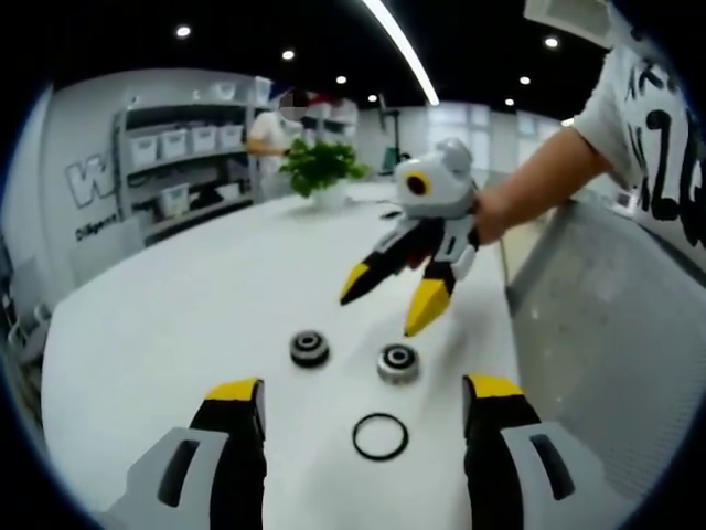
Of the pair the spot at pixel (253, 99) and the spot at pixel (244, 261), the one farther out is the spot at pixel (253, 99).
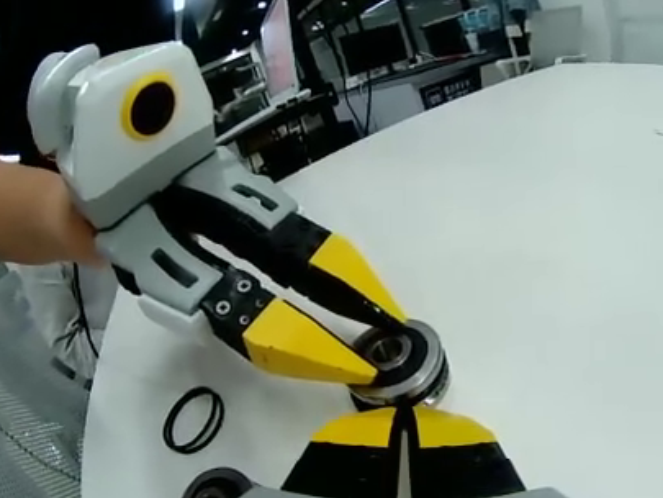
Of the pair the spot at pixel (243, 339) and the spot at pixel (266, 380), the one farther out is the spot at pixel (266, 380).
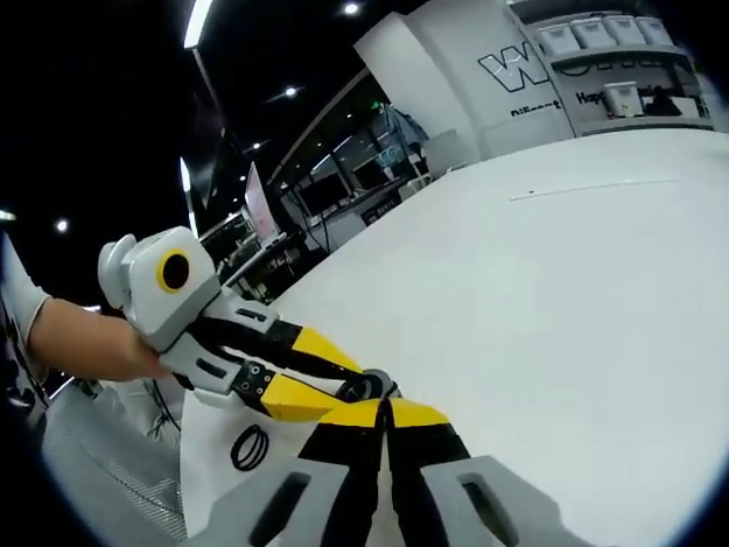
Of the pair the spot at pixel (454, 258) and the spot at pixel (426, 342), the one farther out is the spot at pixel (454, 258).
